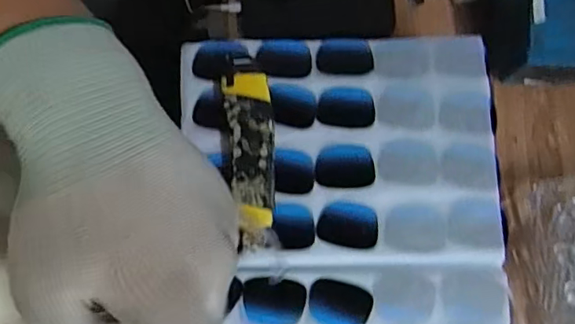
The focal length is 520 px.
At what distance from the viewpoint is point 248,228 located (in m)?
0.409

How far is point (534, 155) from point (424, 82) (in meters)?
0.183

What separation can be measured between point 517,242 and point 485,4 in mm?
257

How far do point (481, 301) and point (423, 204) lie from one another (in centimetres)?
8.7

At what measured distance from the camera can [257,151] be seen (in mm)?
418

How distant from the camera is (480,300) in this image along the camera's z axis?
1.347 feet

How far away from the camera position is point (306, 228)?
42.3cm

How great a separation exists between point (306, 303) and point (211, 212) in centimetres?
21.6

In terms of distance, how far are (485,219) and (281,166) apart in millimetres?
172

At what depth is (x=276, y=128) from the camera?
43.7 centimetres

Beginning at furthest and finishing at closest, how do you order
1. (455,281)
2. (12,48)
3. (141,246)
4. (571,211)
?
(571,211)
(455,281)
(12,48)
(141,246)

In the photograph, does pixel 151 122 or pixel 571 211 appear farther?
pixel 571 211

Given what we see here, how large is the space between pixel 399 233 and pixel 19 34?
1.017ft

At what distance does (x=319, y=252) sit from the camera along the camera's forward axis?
0.419 metres

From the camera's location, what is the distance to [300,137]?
1.439 feet

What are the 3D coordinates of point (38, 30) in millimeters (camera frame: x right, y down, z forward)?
(-101, -54, 213)

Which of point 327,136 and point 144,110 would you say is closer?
point 144,110

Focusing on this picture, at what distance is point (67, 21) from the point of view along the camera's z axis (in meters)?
0.220

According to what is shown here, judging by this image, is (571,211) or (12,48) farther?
(571,211)

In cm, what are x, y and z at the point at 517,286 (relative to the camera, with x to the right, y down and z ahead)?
(23.1, 12.5, 52.7)

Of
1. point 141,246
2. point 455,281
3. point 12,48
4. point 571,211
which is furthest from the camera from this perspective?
point 571,211

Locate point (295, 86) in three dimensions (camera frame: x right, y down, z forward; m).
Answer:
(0.007, -0.064, 0.448)

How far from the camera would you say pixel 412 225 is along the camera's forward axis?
42.5 centimetres
